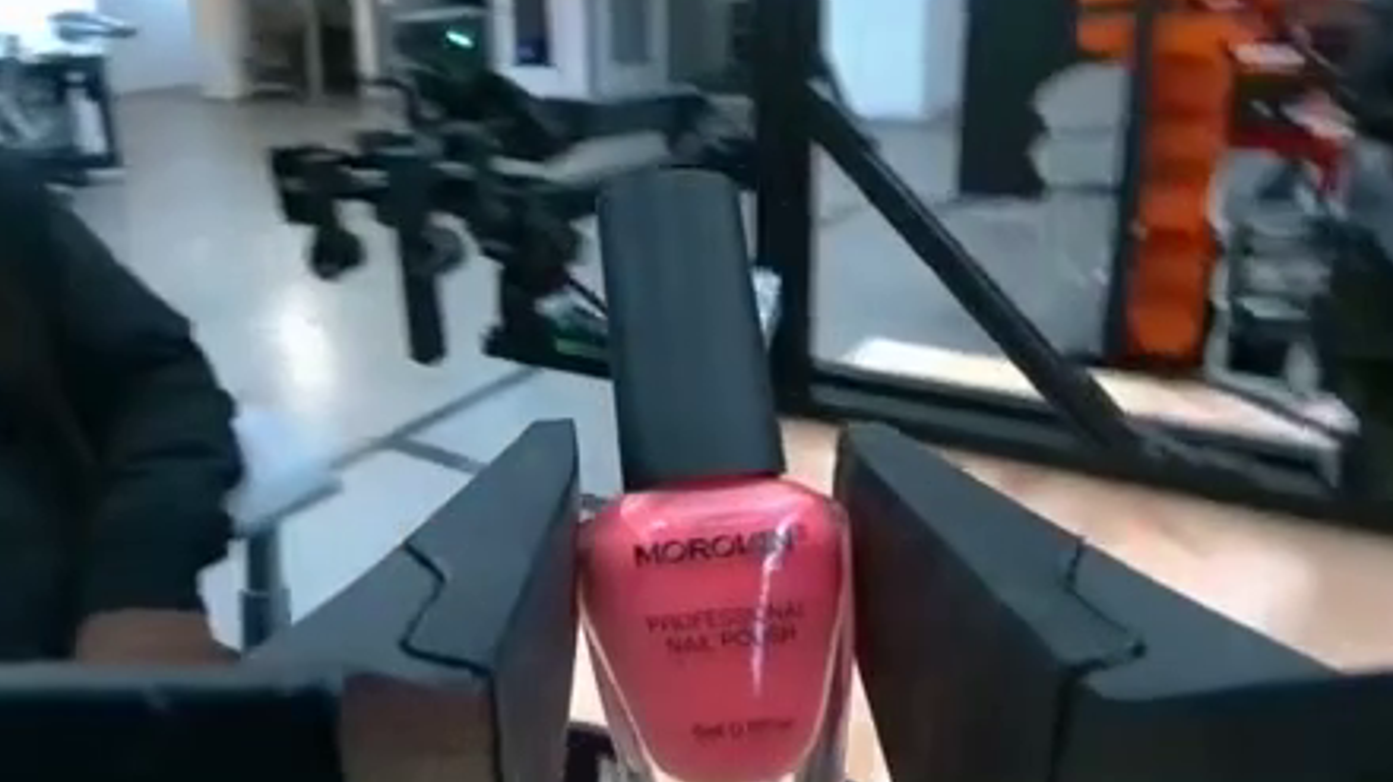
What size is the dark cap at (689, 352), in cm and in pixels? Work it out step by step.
Actual size: about 3.2 cm
Edge pixels: (669, 172), (704, 480)
Size in the image = sqrt((704 - 669)^2 + (480 - 172)^2) = 310 px
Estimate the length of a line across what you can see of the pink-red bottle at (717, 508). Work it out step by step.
Actual size: about 2.1 cm
Edge pixels: (609, 508), (837, 508)
Size in the image = 837 - 609 = 228 px
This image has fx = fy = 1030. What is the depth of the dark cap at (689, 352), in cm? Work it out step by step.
Depth = focal length * actual size / size in the image = 1030 * 3.2 / 310 = 10.6 cm
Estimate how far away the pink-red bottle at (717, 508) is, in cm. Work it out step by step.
Depth = focal length * actual size / size in the image = 1030 * 2.1 / 228 = 9.5 cm
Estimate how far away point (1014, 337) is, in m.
0.649
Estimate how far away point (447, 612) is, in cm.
6.5
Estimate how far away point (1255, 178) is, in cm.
230.4
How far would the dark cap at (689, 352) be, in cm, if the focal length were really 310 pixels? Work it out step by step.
Depth = focal length * actual size / size in the image = 310 * 3.2 / 310 = 3.2 cm
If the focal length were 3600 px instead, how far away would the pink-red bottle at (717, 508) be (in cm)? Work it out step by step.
Depth = focal length * actual size / size in the image = 3600 * 2.1 / 228 = 33.2 cm
